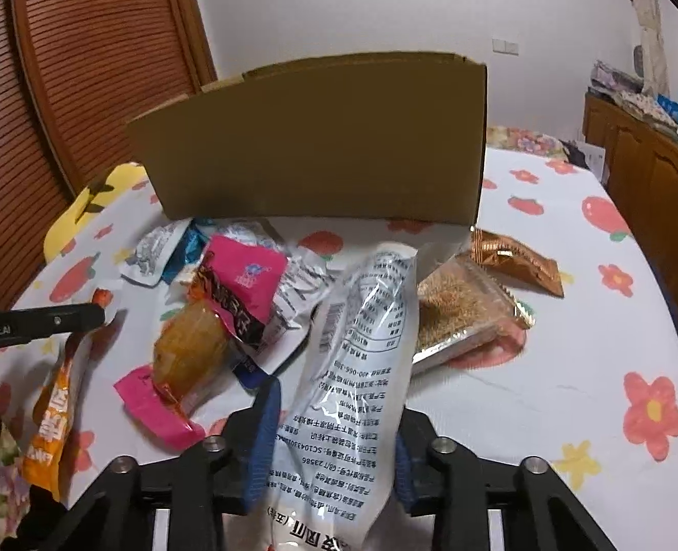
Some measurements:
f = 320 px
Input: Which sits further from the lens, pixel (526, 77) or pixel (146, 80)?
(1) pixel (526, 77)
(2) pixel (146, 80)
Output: (1)
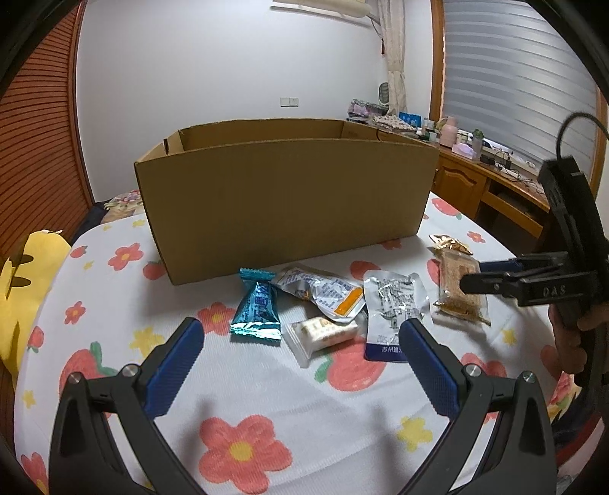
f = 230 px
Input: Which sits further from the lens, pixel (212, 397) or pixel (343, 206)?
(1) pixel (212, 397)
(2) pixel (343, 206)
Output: (2)
